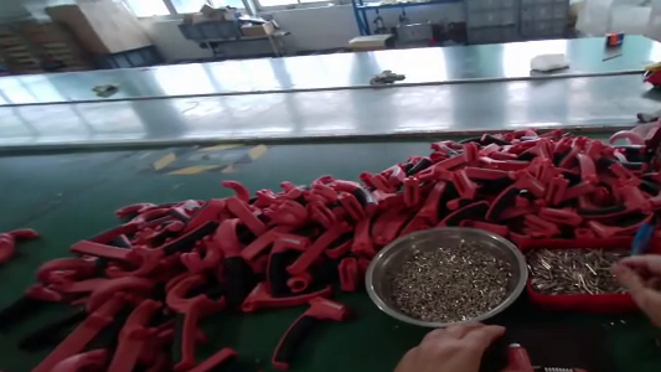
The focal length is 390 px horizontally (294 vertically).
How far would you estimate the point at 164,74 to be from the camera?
6.79 meters

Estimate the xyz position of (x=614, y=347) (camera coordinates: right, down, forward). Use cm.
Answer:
(28.1, 21.8, 31.6)

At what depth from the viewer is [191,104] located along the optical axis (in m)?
7.75

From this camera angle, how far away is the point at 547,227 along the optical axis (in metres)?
0.45

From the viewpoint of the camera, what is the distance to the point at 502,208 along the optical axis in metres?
0.49

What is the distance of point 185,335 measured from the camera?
1.532 ft

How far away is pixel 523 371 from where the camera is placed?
294 millimetres

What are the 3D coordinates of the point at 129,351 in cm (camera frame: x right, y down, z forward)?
(-19.6, 22.8, 46.1)

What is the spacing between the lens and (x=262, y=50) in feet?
21.41

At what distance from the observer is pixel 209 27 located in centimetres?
676.7

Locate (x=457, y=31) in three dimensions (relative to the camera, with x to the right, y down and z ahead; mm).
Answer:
(1629, -2625, 4809)

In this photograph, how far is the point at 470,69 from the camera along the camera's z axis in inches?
232.70
